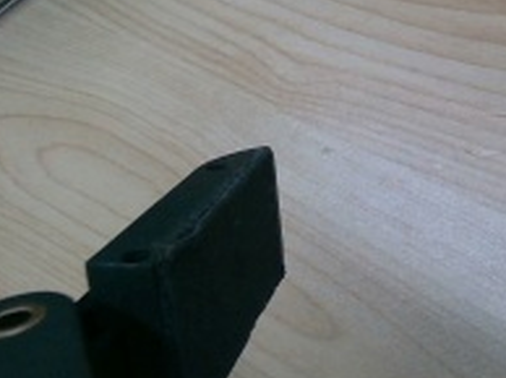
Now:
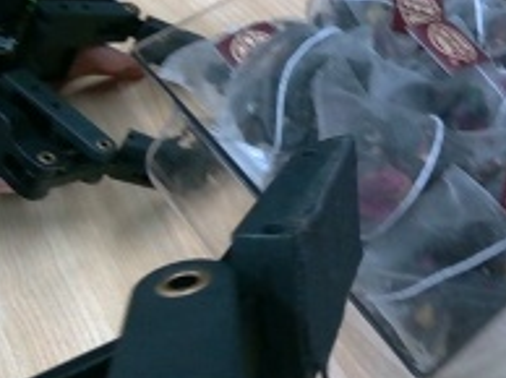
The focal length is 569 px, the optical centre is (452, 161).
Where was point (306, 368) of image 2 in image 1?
on the gripper
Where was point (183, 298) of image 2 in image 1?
on the gripper
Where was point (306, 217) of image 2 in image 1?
on the gripper
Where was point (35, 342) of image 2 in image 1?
out of view
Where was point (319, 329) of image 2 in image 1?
on the gripper
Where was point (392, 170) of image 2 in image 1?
out of view
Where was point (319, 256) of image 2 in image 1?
on the gripper
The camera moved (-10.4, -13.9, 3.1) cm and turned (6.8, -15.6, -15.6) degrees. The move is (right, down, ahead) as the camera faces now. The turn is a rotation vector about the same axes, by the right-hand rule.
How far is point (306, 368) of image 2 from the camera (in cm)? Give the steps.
In image 1: it moves with the camera, so can't triangulate
Depth by eye ≈ 7.5 cm
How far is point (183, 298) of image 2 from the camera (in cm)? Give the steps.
In image 1: it moves with the camera, so can't triangulate
Depth by eye ≈ 6.5 cm
